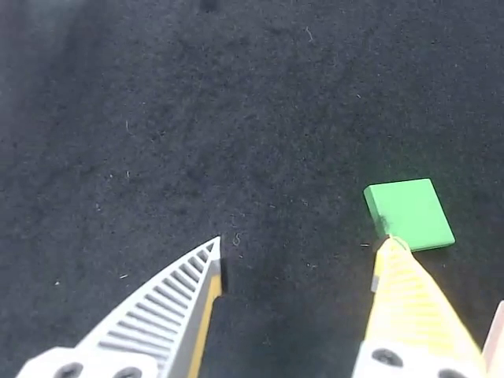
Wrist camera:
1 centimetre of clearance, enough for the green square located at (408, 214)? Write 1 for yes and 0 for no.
0
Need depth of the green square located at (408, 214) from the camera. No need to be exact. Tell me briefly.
The distance between the lens and the green square located at (408, 214) is 17 centimetres.
